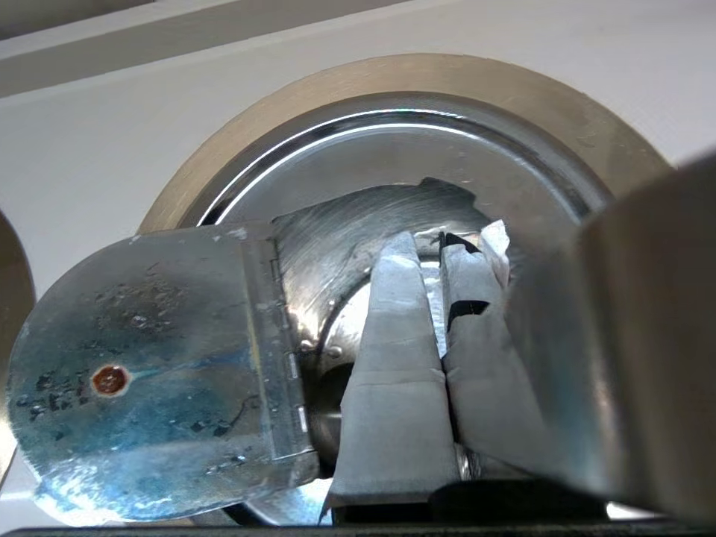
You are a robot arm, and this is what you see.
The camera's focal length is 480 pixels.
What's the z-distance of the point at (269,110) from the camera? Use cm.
27.8
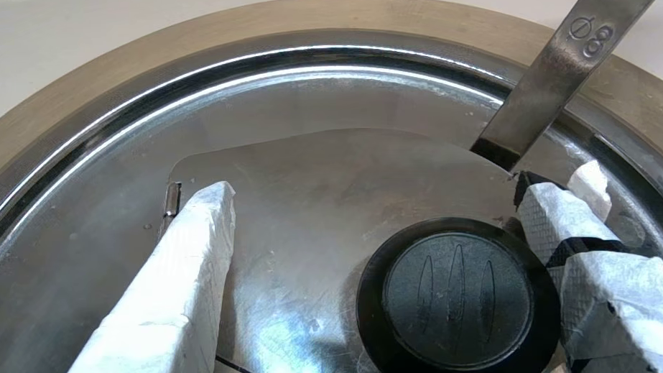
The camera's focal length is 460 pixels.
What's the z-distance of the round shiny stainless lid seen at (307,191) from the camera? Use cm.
12.9
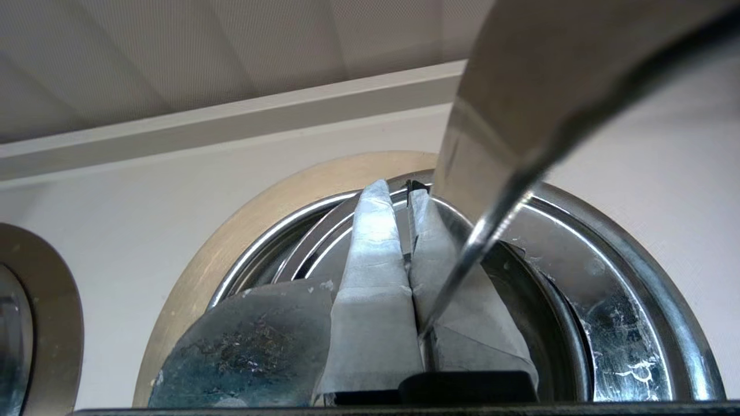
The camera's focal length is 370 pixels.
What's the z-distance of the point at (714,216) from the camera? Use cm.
22.7
